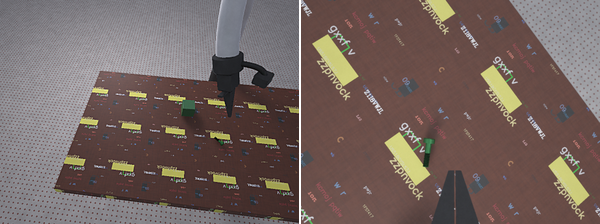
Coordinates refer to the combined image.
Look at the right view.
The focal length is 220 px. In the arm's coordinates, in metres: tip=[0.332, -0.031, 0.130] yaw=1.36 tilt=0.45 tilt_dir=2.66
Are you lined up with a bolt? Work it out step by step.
Bolt: pixel (427, 150)
Spot straight below the gripper: (439, 151)
Error right in the picture: about -0.016 m
Error up in the picture: about 0.002 m
Picture right, in the arm's axes = (cos(yaw), sin(yaw)) = (cos(1.36), sin(1.36)) = (0.209, 0.978)
Picture up, in the arm's axes = (-sin(yaw), cos(yaw)) = (-0.978, 0.209)
Move = error right * picture right + error up * picture up = -0.016 * (0.209, 0.978) + 0.002 * (-0.978, 0.209) = (-0.005, -0.015) m
New position = tip + move = (0.332, -0.031) + (-0.005, -0.015) = (0.327, -0.046) m
Length of the move = sqrt((-0.005)^2 + (-0.015)^2) = 0.016 m
Lined up (within 0.02 m)? 0.016 < 0.02, so yes
